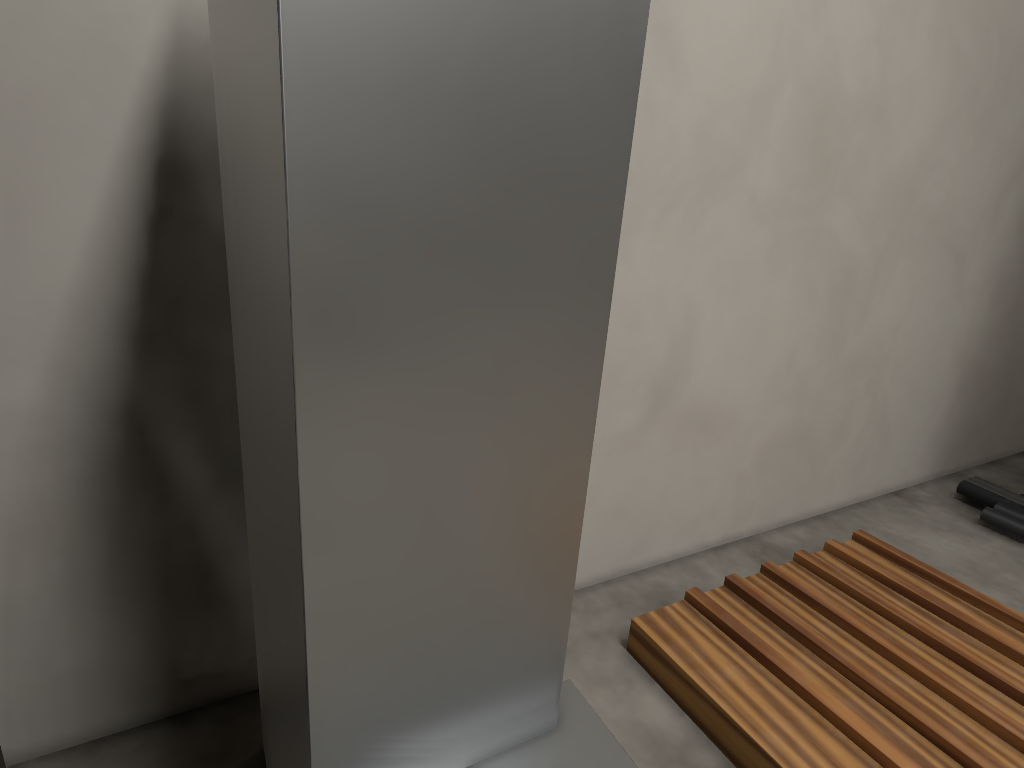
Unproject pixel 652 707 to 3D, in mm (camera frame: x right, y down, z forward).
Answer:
(321, 739, 1316)

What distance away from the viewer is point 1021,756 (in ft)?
3.770

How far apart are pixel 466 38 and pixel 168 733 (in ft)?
4.577

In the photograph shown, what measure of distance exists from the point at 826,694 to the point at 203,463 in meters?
1.354

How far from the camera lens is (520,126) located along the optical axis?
38.9cm

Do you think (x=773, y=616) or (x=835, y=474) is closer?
(x=773, y=616)

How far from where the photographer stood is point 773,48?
1.429 meters

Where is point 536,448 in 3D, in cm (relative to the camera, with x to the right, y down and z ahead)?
(2.0, 5.4, 48.2)

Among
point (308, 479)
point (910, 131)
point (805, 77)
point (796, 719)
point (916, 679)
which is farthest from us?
point (910, 131)

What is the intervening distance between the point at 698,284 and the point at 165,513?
134.5cm

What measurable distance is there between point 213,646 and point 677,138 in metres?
1.532

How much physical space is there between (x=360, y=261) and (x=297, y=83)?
0.337 ft

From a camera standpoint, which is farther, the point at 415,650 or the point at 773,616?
the point at 773,616

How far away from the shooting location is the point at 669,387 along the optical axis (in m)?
1.622

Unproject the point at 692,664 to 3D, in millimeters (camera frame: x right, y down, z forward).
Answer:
(412, 641, 1316)

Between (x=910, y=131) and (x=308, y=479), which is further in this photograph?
(x=910, y=131)

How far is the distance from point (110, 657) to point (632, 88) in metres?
1.326

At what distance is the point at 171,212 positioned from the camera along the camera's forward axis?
936 millimetres

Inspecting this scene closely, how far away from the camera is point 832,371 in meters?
1.986

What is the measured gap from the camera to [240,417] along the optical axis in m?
0.894

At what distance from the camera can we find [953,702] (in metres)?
1.257

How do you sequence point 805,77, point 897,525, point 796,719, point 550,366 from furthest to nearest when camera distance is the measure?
point 897,525, point 805,77, point 796,719, point 550,366

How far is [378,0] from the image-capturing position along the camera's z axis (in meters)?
0.326
